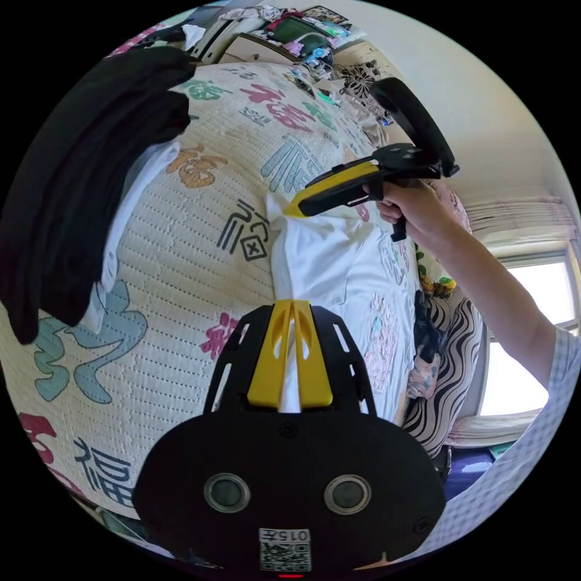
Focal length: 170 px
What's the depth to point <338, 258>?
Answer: ~11.0 inches
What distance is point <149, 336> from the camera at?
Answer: ~4.6 inches
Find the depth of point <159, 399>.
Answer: ~4.4 inches
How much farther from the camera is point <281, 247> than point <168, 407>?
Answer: ~3.5 inches
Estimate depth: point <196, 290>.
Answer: ~5.8 inches
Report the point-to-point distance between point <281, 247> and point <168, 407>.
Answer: ~8.5 inches
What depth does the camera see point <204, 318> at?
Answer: ~5.9 inches
